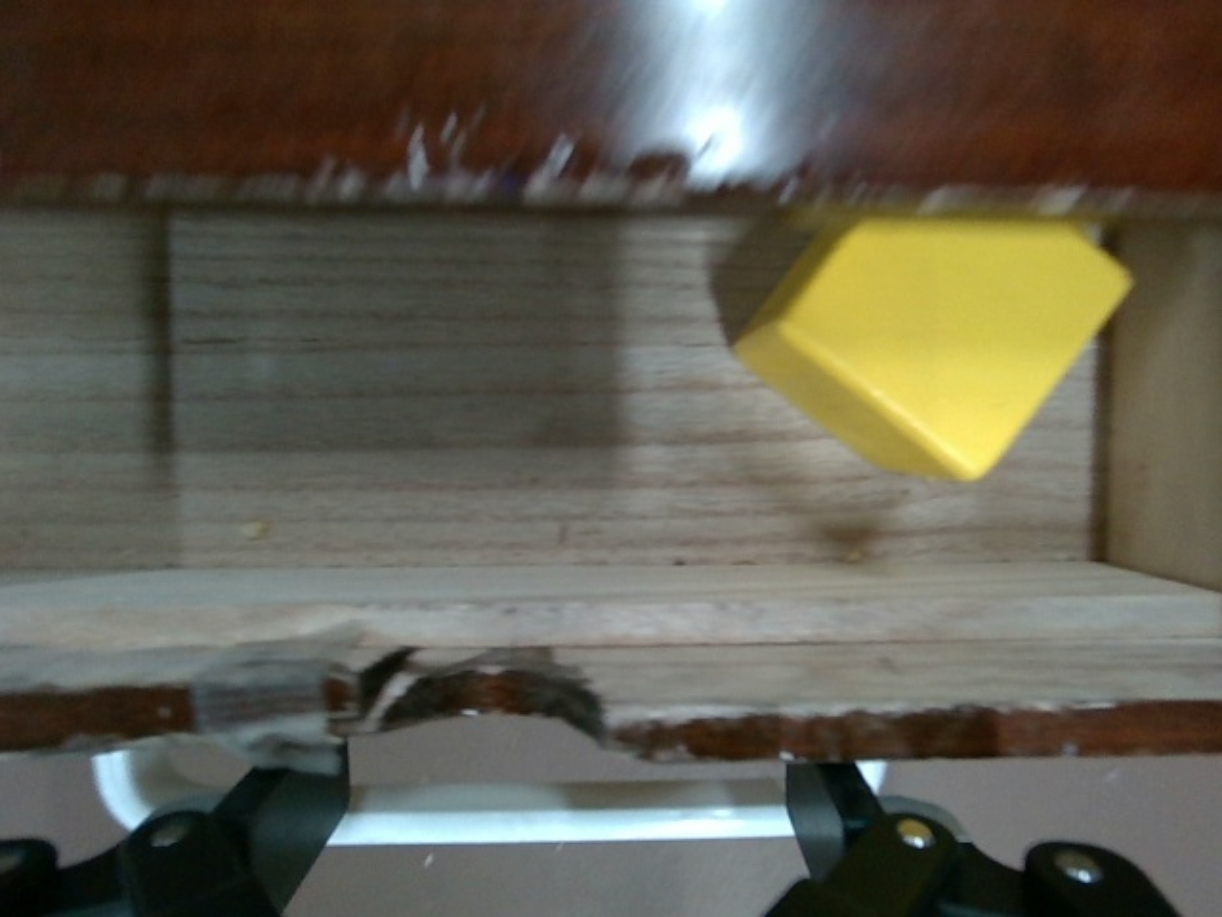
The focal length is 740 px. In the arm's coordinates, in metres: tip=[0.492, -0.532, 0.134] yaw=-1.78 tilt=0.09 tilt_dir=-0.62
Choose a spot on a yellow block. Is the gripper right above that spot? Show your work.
Yellow block: pixel (923, 335)
Where the gripper would land: (571, 735)
Offset right in the image ≈ 0.067 m
Offset up in the image ≈ 0.086 m
Image right, in the arm's axes = (cos(yaw), sin(yaw)) = (cos(-1.78), sin(-1.78)) = (-0.208, -0.978)
Image up, in the arm's axes = (-sin(yaw), cos(yaw)) = (0.978, -0.208)
Move = offset right × image right + offset up × image up = 0.067 × (-0.208, -0.978) + 0.086 × (0.978, -0.208) = (0.070, -0.083) m
New position = tip + move = (0.492, -0.532) + (0.070, -0.083) = (0.562, -0.615) m
Length of the move = √(0.070² + (-0.083)²) = 0.109 m
Lined up (within 0.02 m)? 0.109 ≥ 0.02, so no
